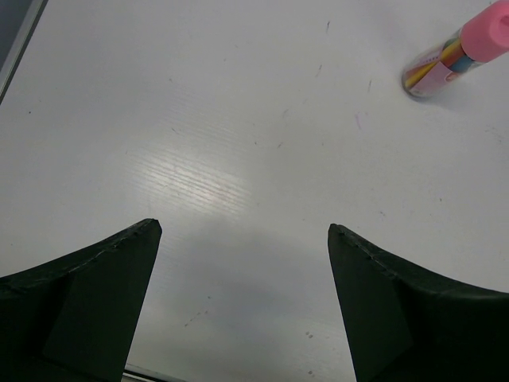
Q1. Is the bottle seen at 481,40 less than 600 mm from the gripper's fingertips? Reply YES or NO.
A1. YES.

